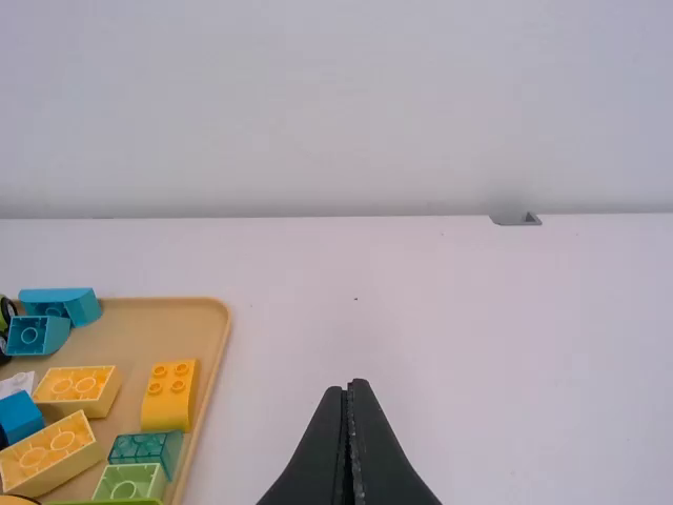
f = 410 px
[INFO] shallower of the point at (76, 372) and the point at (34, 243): the point at (76, 372)
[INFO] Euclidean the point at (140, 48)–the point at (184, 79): 0.06m
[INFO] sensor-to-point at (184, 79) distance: 0.49m
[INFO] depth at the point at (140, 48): 0.47m
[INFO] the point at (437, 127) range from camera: 0.54m
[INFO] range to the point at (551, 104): 0.53m
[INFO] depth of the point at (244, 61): 0.49m
